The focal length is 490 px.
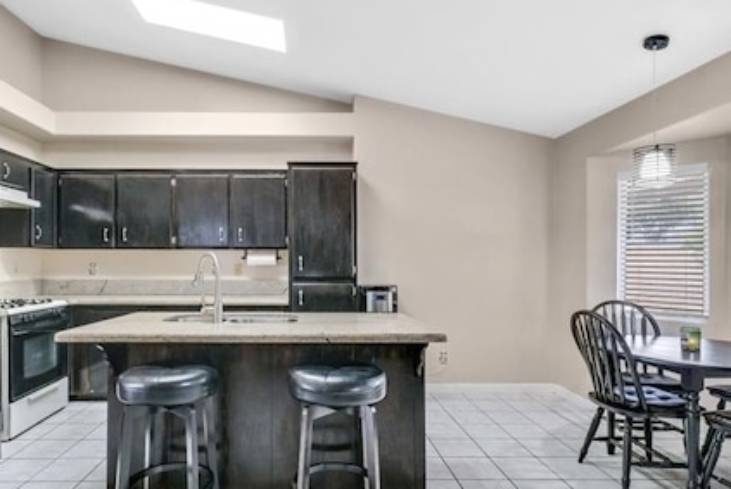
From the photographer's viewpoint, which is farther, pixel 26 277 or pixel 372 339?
pixel 26 277

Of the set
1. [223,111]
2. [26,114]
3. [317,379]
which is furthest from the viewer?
[223,111]

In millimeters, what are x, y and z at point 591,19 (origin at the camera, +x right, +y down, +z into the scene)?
(1248, -1256, 2960)

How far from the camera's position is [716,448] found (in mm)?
2790

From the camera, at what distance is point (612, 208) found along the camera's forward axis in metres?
4.58

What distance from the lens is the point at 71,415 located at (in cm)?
386

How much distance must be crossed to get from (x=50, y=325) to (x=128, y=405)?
96.0 inches

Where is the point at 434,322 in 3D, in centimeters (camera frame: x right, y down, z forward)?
(65, 77, 488)

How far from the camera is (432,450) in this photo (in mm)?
3366

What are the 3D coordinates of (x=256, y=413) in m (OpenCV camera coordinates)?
(-0.57, 0.88, 2.45)

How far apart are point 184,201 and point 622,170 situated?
401 cm

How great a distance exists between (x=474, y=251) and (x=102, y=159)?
3877 millimetres

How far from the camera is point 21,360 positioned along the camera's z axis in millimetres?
3412

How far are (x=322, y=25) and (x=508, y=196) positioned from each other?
2.50 meters

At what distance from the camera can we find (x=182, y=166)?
4902 millimetres

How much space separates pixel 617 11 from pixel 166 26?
3229mm

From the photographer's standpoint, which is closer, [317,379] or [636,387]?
[317,379]

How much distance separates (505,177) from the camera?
4983mm

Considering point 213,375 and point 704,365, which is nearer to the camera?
point 213,375

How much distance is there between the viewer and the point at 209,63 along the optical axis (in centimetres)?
454

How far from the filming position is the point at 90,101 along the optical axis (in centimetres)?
468

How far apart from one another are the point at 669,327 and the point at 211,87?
15.3 ft

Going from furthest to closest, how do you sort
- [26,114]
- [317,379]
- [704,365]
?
[26,114] > [704,365] > [317,379]
